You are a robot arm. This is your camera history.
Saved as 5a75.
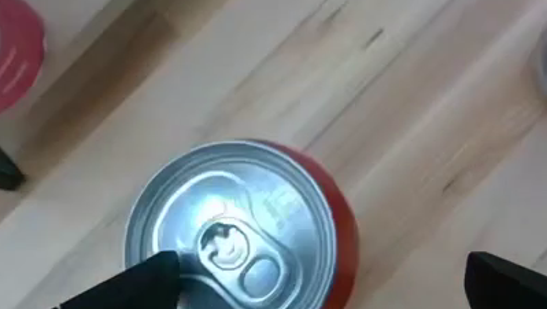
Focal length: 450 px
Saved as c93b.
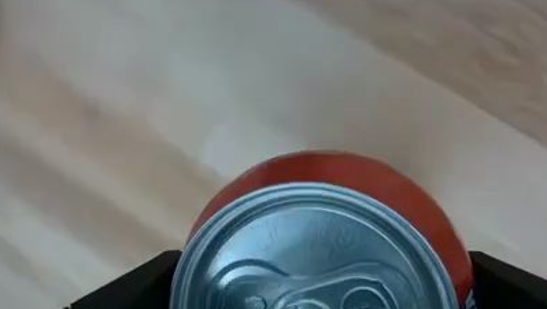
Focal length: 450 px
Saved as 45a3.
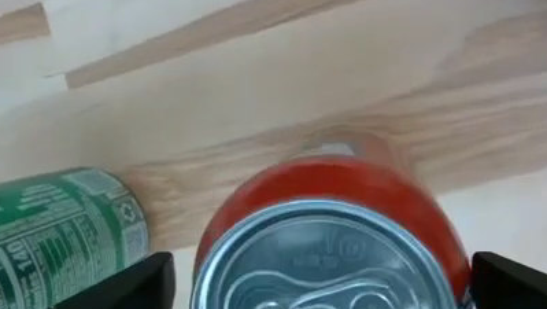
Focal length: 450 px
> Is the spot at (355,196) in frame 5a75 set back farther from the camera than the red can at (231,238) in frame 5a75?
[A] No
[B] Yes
B
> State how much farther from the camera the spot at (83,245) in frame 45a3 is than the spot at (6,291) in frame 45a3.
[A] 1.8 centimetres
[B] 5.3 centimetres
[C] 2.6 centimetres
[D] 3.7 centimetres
D
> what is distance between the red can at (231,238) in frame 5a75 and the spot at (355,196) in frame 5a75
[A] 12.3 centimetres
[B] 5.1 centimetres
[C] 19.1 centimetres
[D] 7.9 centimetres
A
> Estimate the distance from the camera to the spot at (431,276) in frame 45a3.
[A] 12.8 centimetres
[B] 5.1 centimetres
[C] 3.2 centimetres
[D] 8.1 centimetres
D
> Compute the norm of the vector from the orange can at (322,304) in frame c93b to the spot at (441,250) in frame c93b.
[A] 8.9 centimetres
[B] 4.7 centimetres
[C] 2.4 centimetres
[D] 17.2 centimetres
C
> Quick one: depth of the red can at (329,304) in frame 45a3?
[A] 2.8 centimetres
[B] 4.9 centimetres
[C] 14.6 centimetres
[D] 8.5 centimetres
D
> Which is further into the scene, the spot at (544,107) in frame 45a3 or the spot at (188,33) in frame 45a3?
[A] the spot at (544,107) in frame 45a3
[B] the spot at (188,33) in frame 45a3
B
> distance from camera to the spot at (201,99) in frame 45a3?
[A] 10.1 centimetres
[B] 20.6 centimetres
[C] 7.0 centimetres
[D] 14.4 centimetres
B
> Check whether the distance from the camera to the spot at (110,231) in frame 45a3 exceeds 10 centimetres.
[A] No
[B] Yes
B
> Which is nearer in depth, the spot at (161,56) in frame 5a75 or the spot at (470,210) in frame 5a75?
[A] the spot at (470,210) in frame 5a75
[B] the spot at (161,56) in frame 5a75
A
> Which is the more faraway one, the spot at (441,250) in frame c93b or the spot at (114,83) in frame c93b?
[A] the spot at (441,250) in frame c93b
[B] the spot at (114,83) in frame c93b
B
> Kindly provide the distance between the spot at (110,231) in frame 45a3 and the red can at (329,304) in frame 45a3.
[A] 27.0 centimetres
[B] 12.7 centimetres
B
